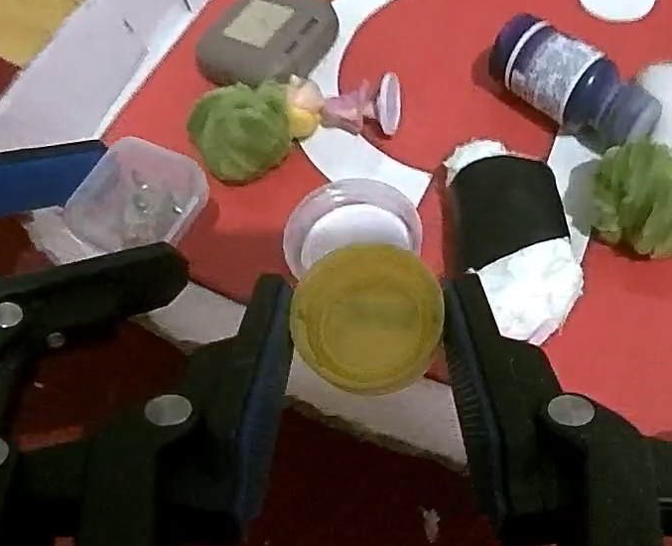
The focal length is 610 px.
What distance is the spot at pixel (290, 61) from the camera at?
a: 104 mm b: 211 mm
b
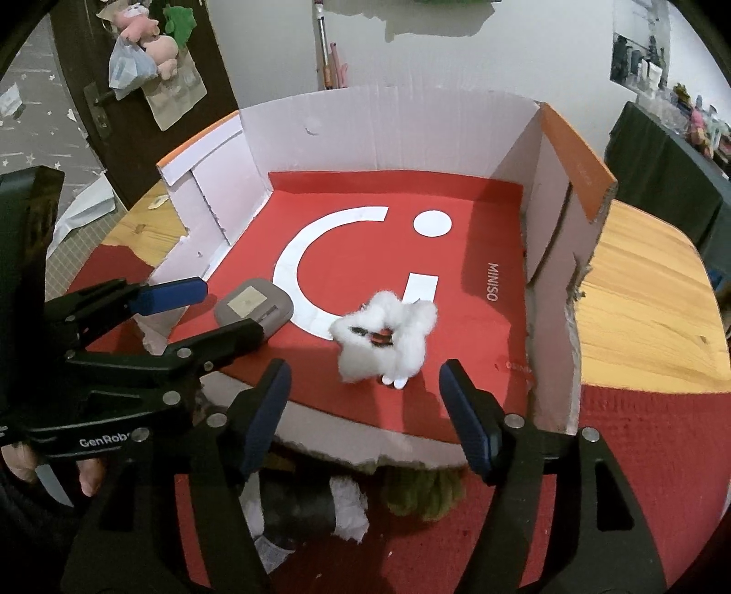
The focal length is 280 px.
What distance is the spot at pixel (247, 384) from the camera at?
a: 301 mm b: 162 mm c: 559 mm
b
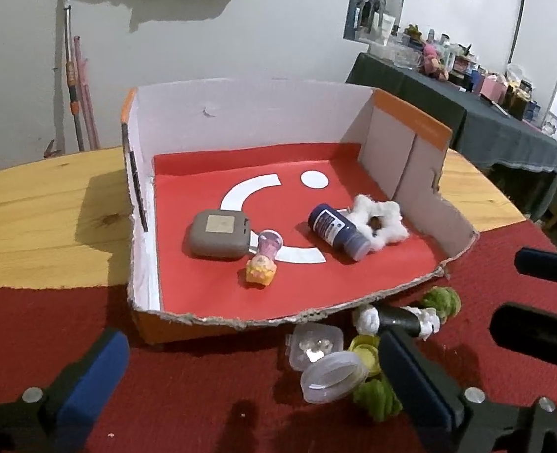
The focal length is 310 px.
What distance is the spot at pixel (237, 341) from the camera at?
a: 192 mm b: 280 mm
a
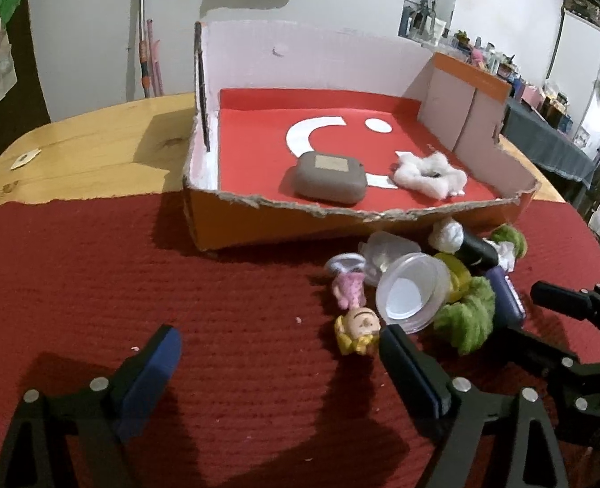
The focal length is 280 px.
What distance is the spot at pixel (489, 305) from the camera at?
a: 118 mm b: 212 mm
a
